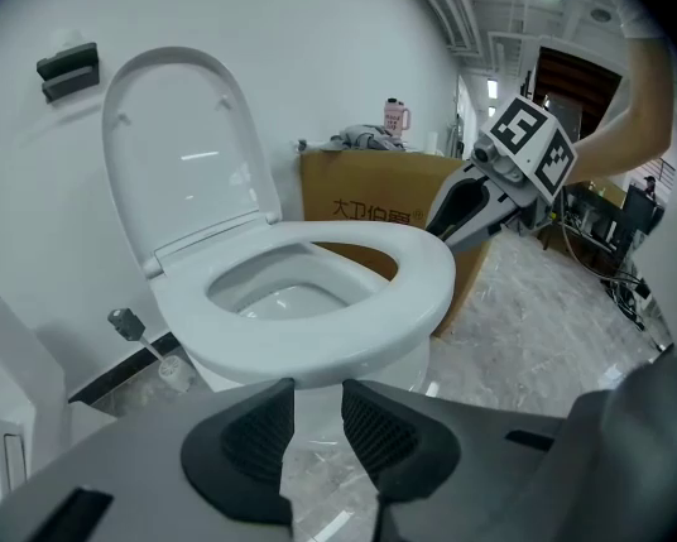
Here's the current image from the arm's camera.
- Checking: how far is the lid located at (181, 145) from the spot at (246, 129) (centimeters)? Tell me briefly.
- Around 17 cm.
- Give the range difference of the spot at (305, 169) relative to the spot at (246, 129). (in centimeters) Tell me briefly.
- By about 41 cm.
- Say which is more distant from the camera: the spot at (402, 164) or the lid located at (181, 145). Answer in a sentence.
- The farther one is the spot at (402, 164).
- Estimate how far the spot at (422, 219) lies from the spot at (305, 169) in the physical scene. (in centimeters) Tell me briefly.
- Looks like 56 cm.
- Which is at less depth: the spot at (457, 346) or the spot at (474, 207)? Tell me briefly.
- Should be the spot at (474, 207).
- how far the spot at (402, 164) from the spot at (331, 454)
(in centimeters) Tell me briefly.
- 88 cm
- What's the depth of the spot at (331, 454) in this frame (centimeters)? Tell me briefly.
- 39 cm.
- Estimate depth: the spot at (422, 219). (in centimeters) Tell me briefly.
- Depth: 59 cm.
